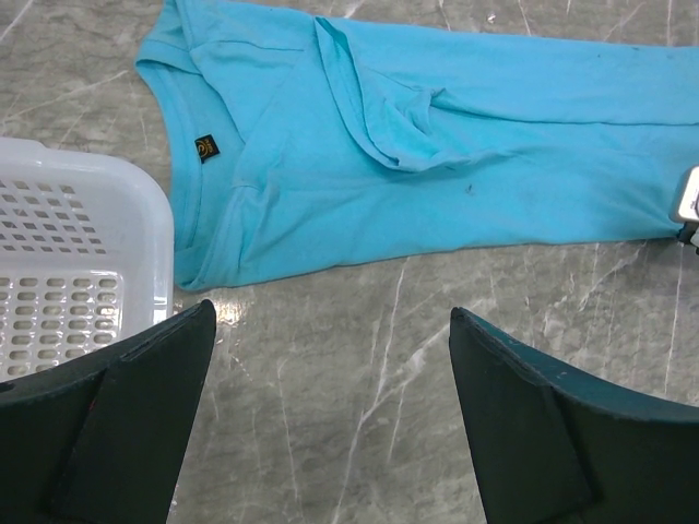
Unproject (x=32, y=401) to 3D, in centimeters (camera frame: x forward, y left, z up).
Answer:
(6.6, 4.9, -2.1)

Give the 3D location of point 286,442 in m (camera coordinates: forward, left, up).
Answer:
(0.308, 0.044, -0.129)

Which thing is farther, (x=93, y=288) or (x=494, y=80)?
(x=494, y=80)

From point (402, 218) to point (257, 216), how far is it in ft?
0.400

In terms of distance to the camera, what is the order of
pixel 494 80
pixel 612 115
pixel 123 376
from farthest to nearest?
pixel 612 115
pixel 494 80
pixel 123 376

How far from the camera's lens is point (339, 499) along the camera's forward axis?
0.309 metres

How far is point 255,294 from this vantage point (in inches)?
12.74

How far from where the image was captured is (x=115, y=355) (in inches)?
3.77

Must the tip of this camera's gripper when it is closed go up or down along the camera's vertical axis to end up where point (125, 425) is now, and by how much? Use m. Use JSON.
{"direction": "down", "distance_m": 0.017}

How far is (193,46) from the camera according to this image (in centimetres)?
33.5

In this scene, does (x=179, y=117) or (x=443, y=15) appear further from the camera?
(x=443, y=15)

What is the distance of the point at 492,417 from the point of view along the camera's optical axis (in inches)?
4.15

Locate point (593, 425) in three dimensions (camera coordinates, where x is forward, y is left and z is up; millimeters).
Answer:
(62, -36, -24)

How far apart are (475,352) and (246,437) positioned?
233 mm

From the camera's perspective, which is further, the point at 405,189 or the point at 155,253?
the point at 405,189

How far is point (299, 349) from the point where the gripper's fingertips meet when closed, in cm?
18.3

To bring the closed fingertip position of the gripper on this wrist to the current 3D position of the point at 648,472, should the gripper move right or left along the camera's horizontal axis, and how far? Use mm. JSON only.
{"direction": "right", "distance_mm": 44}

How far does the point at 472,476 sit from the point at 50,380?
13.21 inches

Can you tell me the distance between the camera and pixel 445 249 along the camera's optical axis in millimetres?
373

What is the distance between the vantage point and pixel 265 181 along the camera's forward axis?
0.340m

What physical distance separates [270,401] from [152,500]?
0.692ft

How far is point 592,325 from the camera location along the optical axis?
0.400m

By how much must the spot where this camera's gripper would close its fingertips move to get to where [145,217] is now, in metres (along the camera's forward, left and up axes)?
(0.068, 0.097, 0.042)

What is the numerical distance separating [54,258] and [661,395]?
1.726ft

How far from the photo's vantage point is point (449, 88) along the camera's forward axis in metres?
0.413

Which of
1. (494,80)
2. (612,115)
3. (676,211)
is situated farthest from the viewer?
(612,115)

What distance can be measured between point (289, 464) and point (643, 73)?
56.8cm
